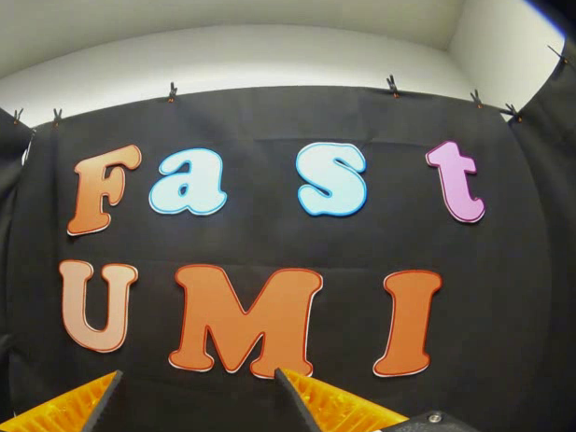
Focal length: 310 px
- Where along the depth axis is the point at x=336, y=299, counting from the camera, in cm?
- 68.2 centimetres
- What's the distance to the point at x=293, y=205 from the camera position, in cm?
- 76.6 centimetres
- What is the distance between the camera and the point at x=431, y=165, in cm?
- 81.1 centimetres
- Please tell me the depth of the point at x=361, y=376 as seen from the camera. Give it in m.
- 0.615 metres
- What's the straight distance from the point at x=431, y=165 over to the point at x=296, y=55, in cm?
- 130.4 centimetres
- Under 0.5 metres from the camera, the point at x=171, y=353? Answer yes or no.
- No
